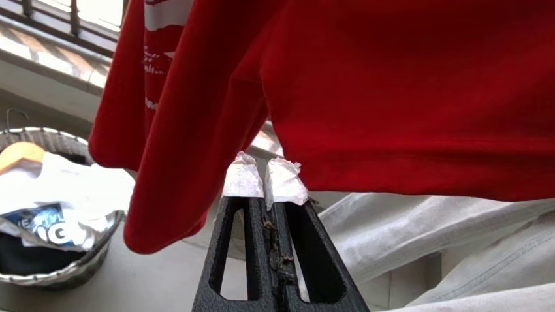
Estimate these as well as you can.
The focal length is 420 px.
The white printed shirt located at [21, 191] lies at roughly 80.0 centimetres from the camera.
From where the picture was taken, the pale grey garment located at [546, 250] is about 40.9 centimetres away.
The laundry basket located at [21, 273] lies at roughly 74.8 centimetres from the camera.
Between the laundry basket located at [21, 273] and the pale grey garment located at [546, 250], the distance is 82.0 centimetres.
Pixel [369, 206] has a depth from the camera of 73.9 centimetres.
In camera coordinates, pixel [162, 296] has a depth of 108.2 centimetres.
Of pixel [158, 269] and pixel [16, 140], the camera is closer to pixel [16, 140].
